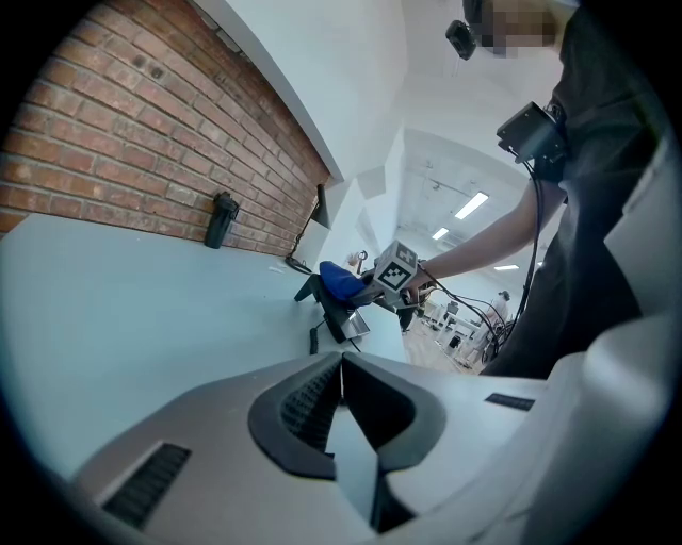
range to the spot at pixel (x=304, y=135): 27.3 in.
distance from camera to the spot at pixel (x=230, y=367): 6.1 in.
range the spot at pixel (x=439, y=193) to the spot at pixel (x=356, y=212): 135.4 in.
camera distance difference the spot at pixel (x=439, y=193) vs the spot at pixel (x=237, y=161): 116.3 in.
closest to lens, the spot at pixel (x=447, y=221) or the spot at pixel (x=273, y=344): The spot at pixel (x=273, y=344).
